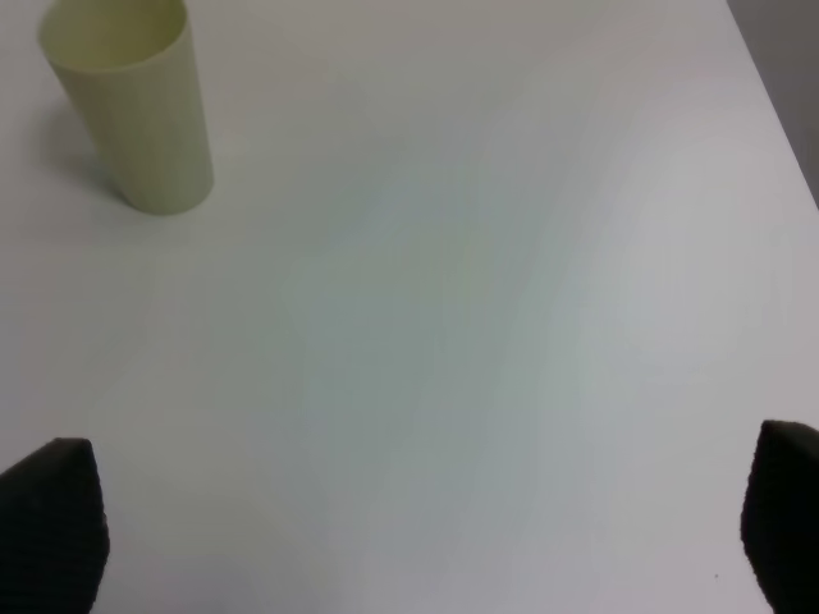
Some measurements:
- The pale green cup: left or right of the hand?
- left
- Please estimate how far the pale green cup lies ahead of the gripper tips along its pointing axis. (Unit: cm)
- 35.6cm
